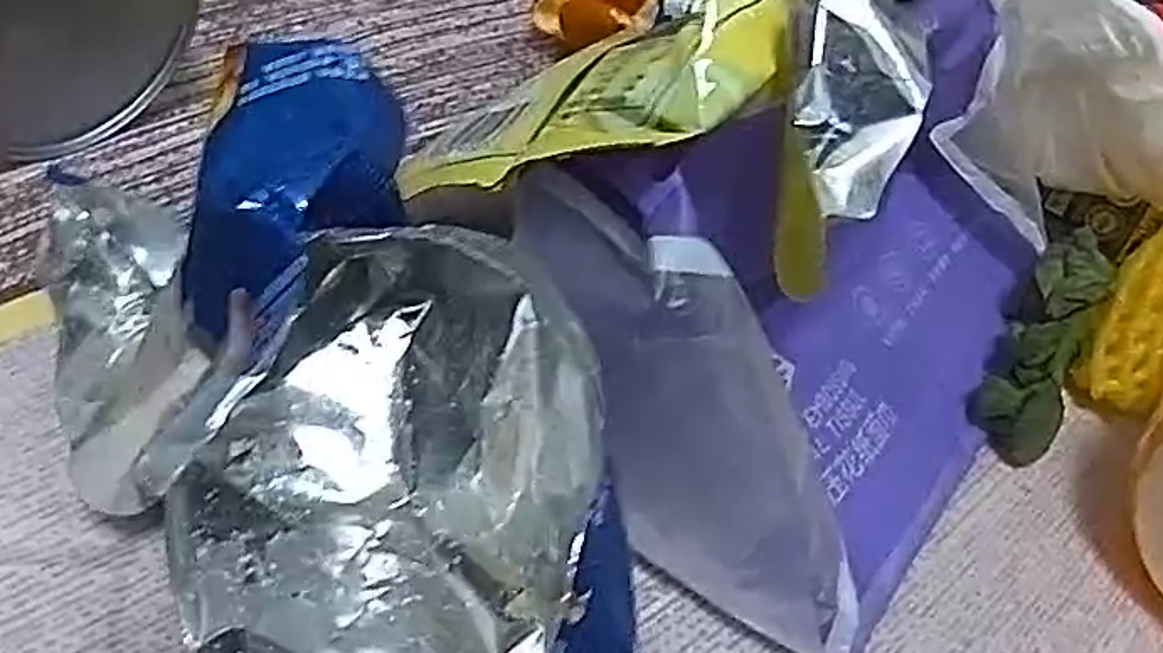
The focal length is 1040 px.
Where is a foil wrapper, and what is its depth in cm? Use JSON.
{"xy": [376, 517], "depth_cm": 12.9}
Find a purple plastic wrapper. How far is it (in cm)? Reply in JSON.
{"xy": [788, 448], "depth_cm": 15.1}
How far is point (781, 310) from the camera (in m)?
0.200
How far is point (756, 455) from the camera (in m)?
0.150
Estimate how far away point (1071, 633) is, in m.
0.185
